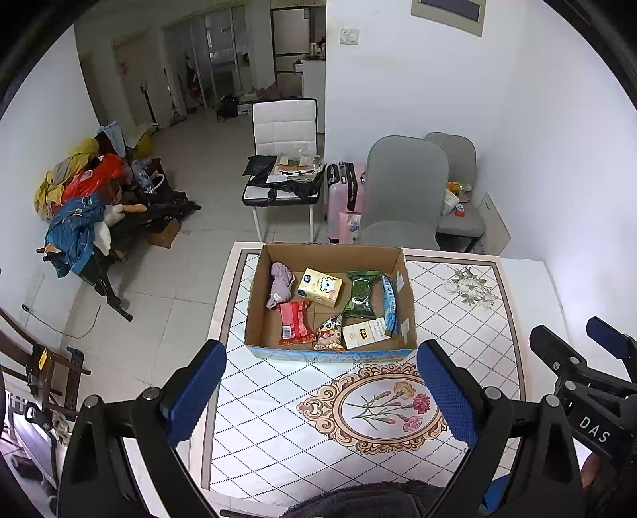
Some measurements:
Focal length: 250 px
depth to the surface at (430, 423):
44.6 cm
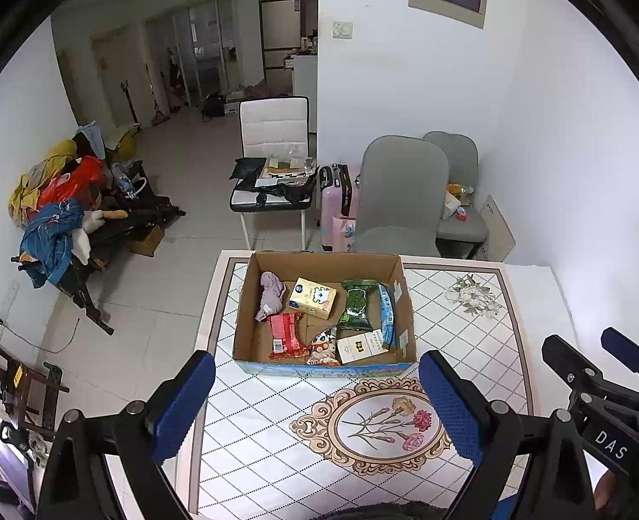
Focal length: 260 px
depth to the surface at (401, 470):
38.9 cm
